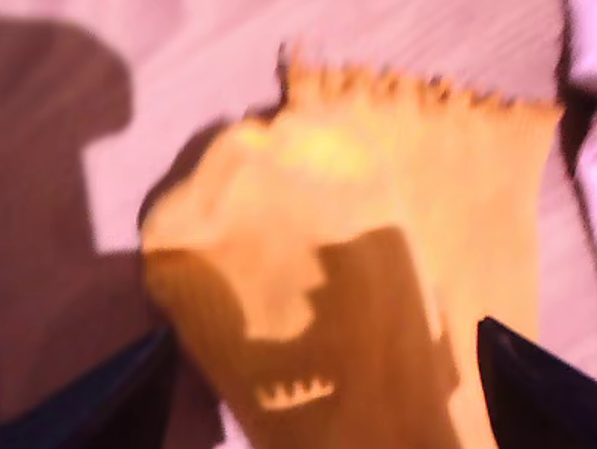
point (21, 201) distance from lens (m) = 0.161
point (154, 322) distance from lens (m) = 0.169
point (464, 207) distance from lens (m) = 0.203
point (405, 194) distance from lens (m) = 0.190
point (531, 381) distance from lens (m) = 0.107
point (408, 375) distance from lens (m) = 0.170
